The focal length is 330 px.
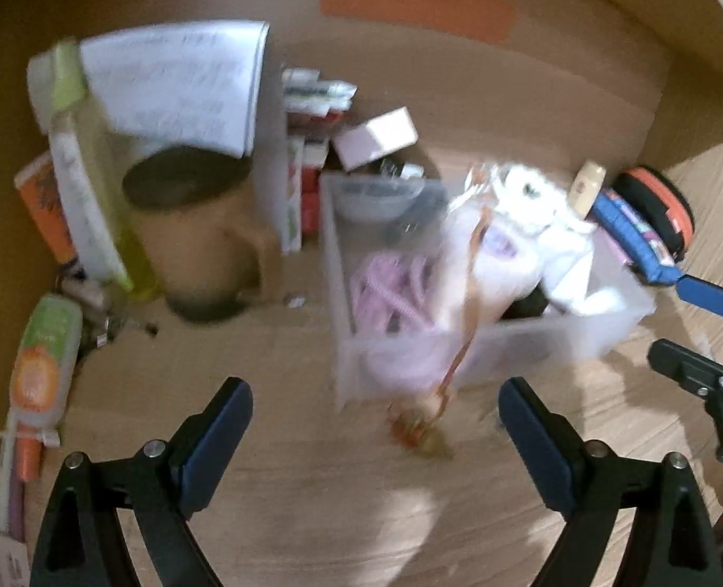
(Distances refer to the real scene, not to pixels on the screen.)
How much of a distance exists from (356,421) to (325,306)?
9.7cm

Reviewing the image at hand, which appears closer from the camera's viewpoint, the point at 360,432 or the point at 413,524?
the point at 413,524

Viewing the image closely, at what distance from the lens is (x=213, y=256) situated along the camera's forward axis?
0.602 feet

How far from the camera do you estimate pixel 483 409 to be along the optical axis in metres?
0.202

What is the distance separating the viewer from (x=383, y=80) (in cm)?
28.5

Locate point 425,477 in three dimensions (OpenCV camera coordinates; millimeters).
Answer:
(37, 109, 167)

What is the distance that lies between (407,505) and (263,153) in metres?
0.253

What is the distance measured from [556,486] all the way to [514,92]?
399mm

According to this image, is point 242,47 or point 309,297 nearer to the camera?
point 242,47

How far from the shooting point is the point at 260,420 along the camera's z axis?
0.601ft

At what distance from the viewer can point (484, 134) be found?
0.342 meters

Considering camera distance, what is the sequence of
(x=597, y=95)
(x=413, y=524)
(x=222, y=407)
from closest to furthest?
(x=222, y=407) < (x=413, y=524) < (x=597, y=95)

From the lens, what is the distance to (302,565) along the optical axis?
125mm

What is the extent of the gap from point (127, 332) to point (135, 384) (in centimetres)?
5.0

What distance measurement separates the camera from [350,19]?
0.763ft

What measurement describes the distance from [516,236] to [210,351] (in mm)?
221

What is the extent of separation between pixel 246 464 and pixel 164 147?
0.221m

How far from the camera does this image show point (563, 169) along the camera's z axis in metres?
0.384

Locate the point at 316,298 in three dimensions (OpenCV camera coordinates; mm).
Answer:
(-36, 4, 258)

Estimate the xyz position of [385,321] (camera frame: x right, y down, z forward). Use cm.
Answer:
(1.6, 1.9, 21.8)

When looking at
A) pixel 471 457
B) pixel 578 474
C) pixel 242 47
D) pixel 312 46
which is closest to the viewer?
pixel 578 474

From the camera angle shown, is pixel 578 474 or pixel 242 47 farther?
pixel 242 47

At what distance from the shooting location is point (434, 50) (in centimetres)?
26.4
